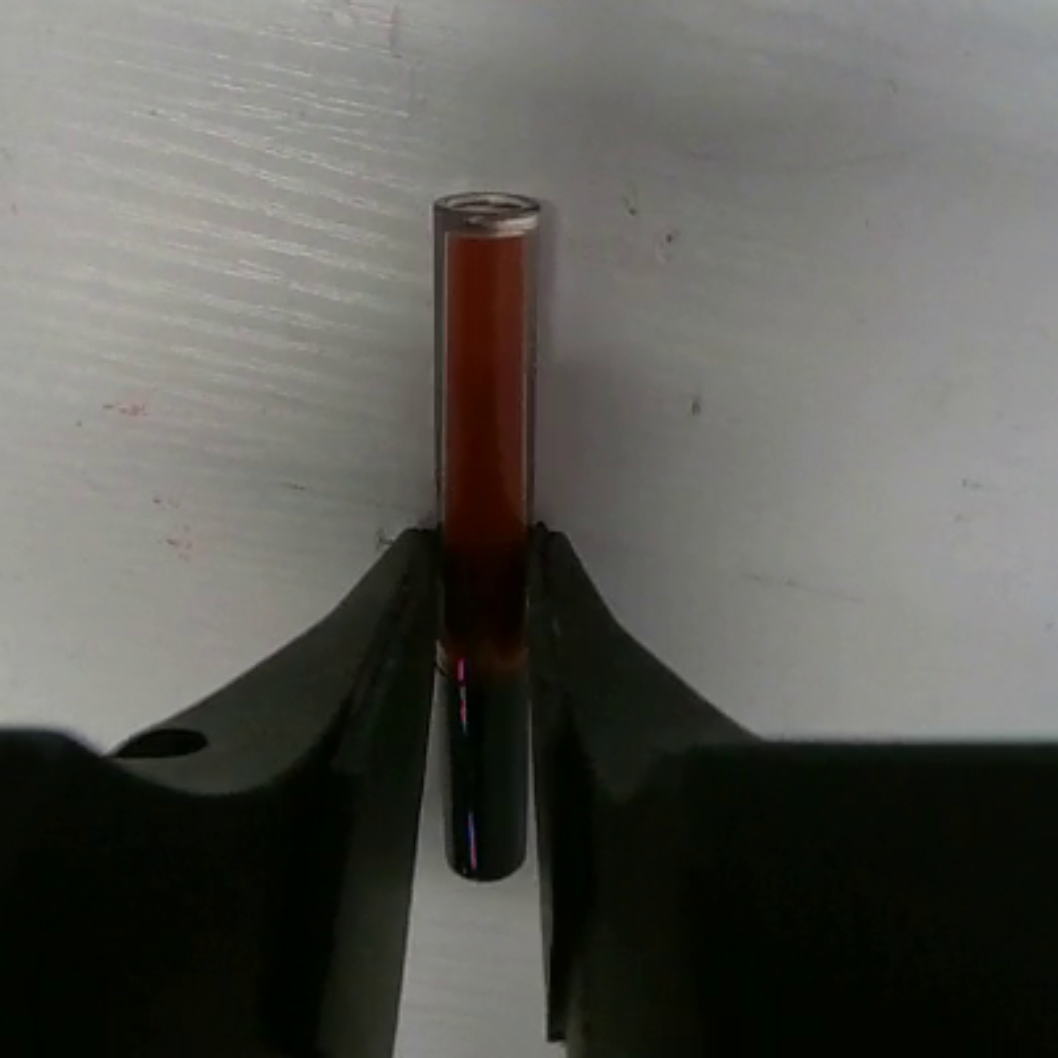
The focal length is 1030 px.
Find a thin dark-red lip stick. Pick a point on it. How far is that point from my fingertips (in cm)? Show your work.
Where the fingertips would meet: pixel (486, 557), depth ≈ 14.9 cm
Thin dark-red lip stick: pixel (488, 401), depth ≈ 13.0 cm
Ahead = object depth - fingertip depth = 13.0 - 14.9 = -1.9 cm
Right of the fingertips ≈ 0.1 cm
Down from the fingertips ≈ -2.2 cm
Total distance = sqrt(ahead^2 + right^2 + down^2) = sqrt((-1.9)^2 + 0.1^2 + (-2.2)^2) = 2.9 cm
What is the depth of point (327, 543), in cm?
14.8
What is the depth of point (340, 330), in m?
0.134
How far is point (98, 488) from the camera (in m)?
0.145
